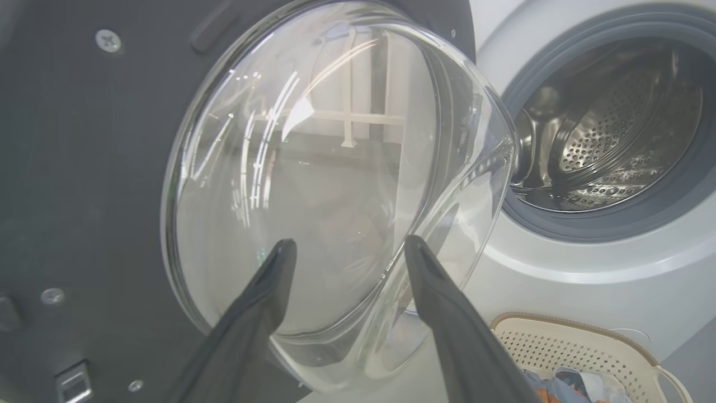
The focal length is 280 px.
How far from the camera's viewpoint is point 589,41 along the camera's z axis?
0.31 meters

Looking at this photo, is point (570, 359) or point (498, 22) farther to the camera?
point (570, 359)

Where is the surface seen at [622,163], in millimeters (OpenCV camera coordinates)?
(614, -67, 616)

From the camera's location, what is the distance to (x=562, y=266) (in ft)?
1.54

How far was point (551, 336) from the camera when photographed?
49.9 cm

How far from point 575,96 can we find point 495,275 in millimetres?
442

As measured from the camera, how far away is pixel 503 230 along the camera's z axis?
0.47 metres

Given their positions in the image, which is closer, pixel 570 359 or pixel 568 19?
pixel 568 19

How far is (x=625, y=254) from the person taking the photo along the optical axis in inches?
16.77

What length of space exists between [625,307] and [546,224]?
21.7cm

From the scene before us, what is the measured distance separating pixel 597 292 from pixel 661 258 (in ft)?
0.35

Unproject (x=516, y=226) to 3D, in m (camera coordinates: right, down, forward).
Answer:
(0.265, 0.057, 0.456)

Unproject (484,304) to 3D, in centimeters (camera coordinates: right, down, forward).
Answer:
(25.3, 22.1, 54.1)

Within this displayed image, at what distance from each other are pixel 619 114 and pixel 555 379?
1.856 ft

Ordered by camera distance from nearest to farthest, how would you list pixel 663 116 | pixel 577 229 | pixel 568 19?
pixel 568 19 → pixel 577 229 → pixel 663 116

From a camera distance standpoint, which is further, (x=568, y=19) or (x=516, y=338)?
(x=516, y=338)

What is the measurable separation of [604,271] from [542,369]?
22.7 centimetres

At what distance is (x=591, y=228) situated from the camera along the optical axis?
1.399 feet

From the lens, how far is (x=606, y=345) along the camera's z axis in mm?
468

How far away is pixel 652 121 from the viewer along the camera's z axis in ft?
1.88

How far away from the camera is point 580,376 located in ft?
1.51

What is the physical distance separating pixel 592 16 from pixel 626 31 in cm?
4.2

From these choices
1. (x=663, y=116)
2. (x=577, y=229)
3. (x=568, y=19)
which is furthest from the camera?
(x=663, y=116)
